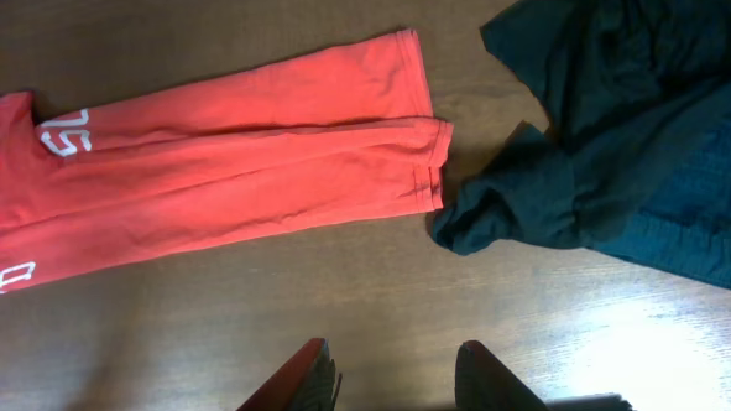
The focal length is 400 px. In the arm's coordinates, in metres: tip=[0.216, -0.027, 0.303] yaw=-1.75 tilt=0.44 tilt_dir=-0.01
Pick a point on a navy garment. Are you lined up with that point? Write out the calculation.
Navy garment: at (647, 66)
Spot straight below the gripper: (419, 249)
Error right in the picture ≈ 0.201 m
Error up in the picture ≈ 0.168 m
Picture right, in the arm's axes = (cos(yaw), sin(yaw)) = (cos(-1.75), sin(-1.75)) = (-0.178, -0.984)
Picture up, in the arm's axes = (-sin(yaw), cos(yaw)) = (0.984, -0.178)
Move = error right * picture right + error up * picture up = 0.201 * (-0.178, -0.984) + 0.168 * (0.984, -0.178) = (0.130, -0.228) m
Goal = tip + move = (0.216, -0.027) + (0.130, -0.228) = (0.346, -0.255) m
Length of the move = sqrt(0.130^2 + (-0.228)^2) = 0.262 m
Lined up (within 0.02 m)? 0.262 >= 0.02, so no
